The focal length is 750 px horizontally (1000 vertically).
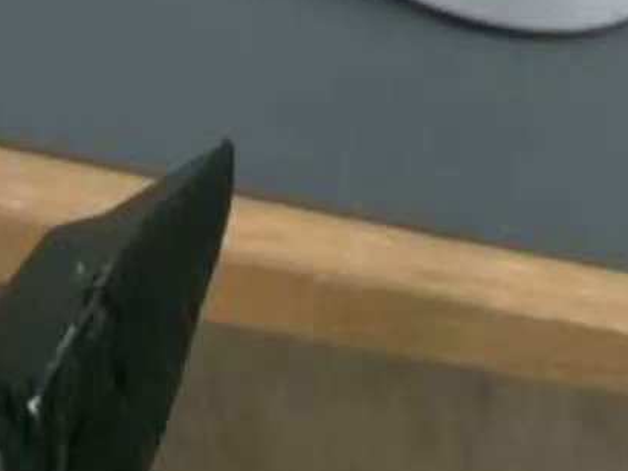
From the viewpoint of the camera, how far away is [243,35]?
0.801ft

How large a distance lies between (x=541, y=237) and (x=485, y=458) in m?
0.865

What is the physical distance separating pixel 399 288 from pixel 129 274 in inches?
4.36

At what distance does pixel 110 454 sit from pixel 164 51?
15.5 cm

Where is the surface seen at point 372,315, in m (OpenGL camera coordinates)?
(0.017, -0.016, -0.206)

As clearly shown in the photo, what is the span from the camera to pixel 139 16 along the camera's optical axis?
0.802 feet

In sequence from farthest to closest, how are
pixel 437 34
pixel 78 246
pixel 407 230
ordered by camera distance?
pixel 437 34
pixel 407 230
pixel 78 246

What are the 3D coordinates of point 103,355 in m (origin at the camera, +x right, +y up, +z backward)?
(-0.024, -0.010, -0.093)

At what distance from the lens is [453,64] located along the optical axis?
24.6 centimetres

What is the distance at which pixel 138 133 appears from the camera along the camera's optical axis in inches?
8.59

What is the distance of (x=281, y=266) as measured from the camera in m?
0.201

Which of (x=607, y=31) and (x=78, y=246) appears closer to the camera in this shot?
(x=78, y=246)

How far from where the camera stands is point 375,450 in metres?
1.023

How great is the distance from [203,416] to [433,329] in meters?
0.868

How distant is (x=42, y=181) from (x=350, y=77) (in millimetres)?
91

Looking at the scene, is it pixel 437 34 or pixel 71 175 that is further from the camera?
pixel 437 34

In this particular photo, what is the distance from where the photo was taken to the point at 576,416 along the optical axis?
1.066 meters

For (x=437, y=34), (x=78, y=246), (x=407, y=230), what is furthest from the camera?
(x=437, y=34)

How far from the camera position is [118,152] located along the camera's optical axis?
214 mm

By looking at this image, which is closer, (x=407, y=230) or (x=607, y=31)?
(x=407, y=230)

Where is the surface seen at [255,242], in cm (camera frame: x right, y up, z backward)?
(-1.4, -0.1, -20.3)

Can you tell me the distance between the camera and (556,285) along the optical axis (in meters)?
0.203

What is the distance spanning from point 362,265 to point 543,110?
0.266 ft
